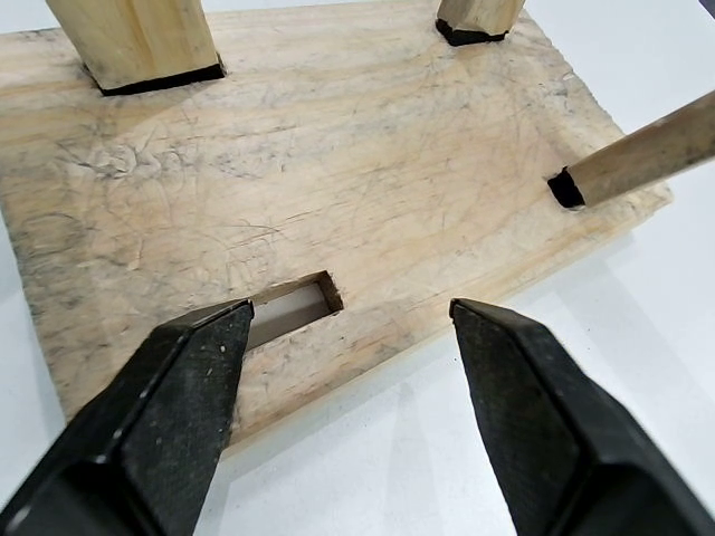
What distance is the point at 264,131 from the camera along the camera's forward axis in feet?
0.401

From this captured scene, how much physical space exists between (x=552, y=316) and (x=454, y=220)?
64mm

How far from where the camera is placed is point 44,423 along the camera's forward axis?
9.7 cm

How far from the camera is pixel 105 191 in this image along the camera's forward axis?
10.2 centimetres

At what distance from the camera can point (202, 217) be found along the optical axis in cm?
10.7

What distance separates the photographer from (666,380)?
144 millimetres

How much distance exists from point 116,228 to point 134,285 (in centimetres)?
1.9

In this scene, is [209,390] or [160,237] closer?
[209,390]

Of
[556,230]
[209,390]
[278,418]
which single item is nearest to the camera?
[209,390]

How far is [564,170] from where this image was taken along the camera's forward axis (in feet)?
0.505

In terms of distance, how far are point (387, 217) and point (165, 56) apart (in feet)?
0.298

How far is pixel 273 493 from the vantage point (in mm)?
102

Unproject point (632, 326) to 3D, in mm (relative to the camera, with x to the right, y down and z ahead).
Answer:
(124, 17, 151)

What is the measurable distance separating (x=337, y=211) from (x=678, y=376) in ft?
0.533

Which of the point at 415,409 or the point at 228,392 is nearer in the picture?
the point at 228,392

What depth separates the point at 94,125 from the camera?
0.108 m

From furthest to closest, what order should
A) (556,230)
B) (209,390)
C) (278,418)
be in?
(556,230) → (278,418) → (209,390)

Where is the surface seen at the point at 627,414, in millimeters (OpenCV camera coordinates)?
(44, 20, 54)

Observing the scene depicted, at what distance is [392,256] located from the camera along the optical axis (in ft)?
0.383

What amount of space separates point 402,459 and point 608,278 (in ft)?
0.422

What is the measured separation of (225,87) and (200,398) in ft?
0.364

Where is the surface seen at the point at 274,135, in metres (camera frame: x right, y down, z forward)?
(-0.029, -0.055, 0.123)
